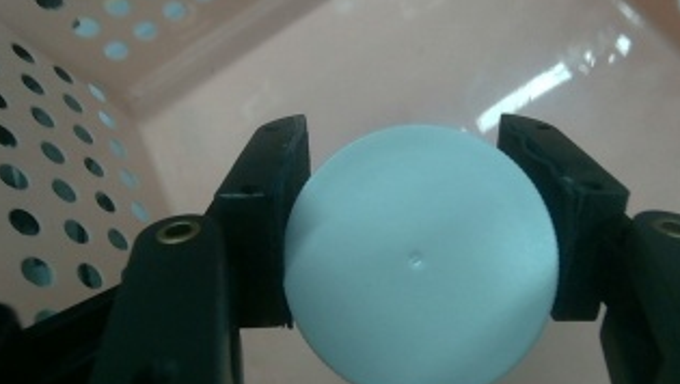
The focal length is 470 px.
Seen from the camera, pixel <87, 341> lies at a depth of 7 centimetres.
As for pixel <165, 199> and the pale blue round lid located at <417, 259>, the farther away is pixel <165, 199>.
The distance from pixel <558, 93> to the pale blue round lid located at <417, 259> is 11 centimetres.
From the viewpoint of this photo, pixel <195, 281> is 7 centimetres away.
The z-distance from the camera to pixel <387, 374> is 8 centimetres.
